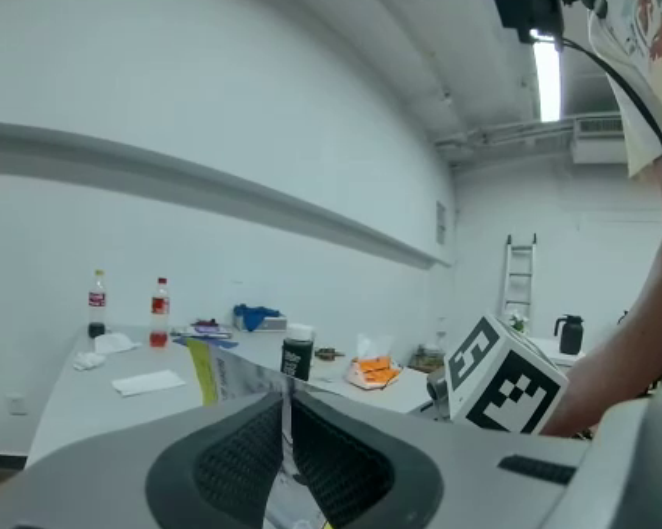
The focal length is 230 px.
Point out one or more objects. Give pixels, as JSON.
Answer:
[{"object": "book", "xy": [220, 375]}]

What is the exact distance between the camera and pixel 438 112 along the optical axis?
2.44 meters

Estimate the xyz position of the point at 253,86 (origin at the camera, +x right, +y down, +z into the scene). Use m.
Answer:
(-0.376, -0.968, 1.054)

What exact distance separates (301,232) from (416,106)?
2148 mm

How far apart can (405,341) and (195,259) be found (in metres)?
2.46

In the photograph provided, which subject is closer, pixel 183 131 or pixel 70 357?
pixel 70 357

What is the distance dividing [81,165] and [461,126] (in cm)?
352.9

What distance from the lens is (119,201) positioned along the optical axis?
29.15 inches

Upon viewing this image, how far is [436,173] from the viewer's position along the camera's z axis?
295.6 cm

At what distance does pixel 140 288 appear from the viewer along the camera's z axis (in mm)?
820

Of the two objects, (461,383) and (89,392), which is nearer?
(461,383)

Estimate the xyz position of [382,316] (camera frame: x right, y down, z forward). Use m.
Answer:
(0.502, 0.498, 2.268)

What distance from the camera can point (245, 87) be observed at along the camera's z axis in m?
1.02

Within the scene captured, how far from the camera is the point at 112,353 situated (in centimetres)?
48.9

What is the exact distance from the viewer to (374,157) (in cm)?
186.2

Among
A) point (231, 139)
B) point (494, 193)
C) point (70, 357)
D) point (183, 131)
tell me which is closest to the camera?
point (70, 357)

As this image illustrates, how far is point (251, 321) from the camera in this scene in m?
1.10

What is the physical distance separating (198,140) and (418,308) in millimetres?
2822
